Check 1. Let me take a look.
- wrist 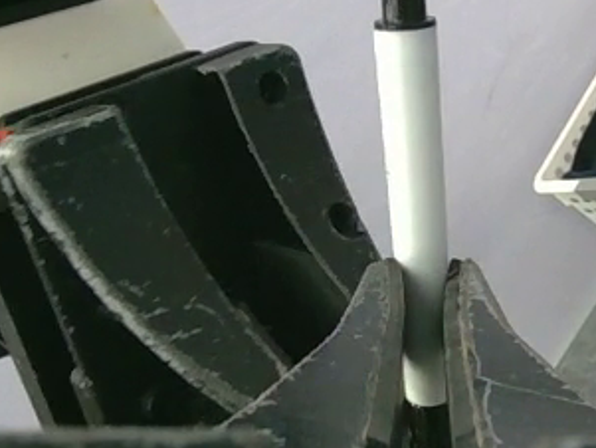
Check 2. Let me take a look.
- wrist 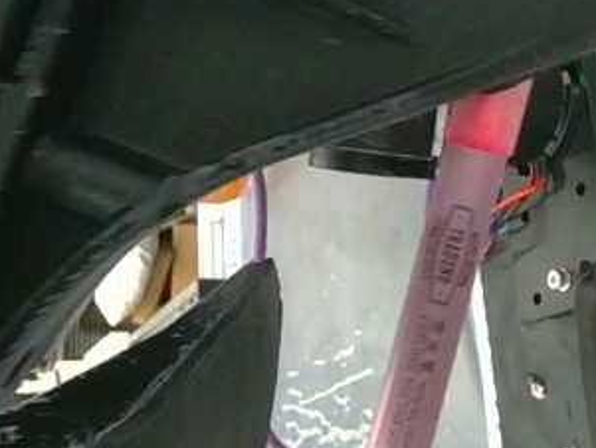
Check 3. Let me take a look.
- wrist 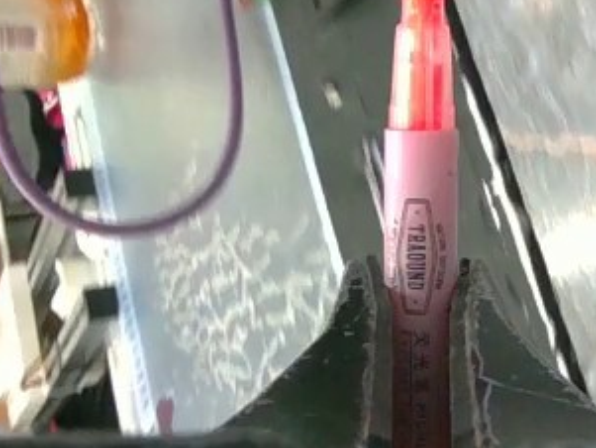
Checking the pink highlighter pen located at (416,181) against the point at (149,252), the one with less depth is the pink highlighter pen located at (416,181).
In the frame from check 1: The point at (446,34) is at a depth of 671 mm.
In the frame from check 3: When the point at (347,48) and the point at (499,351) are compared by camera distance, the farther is the point at (347,48).
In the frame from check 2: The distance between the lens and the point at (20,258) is 129 mm.
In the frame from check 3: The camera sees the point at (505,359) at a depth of 97 mm.
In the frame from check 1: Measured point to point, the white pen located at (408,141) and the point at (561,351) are 558 mm apart.
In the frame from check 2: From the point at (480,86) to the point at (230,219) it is 679 mm.
